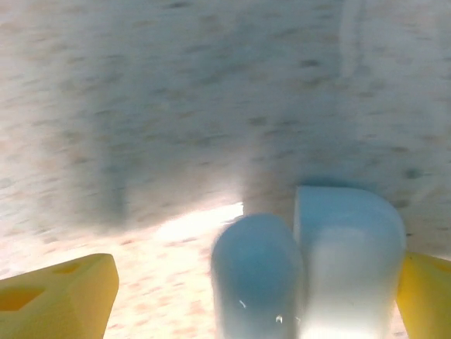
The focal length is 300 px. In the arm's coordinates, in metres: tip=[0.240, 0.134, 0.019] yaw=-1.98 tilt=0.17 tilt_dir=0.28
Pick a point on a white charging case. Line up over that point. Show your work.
White charging case: at (345, 262)
Spot straight below the gripper: (253, 268)
Offset right in the image: about 0.025 m
Offset up in the image: about 0.007 m
Image right, in the arm's axes = (cos(yaw), sin(yaw)) = (cos(-1.98), sin(-1.98)) = (-0.398, -0.917)
Image up, in the arm's axes = (-sin(yaw), cos(yaw)) = (0.917, -0.398)
Move = offset right * image right + offset up * image up = 0.025 * (-0.398, -0.917) + 0.007 * (0.917, -0.398) = (-0.004, -0.026) m
Target = tip + move = (0.240, 0.134) + (-0.004, -0.026) = (0.236, 0.108) m
Length of the move = sqrt((-0.004)^2 + (-0.026)^2) = 0.026 m
Lined up to begin with (within 0.02 m)? 0.026 >= 0.02, so no
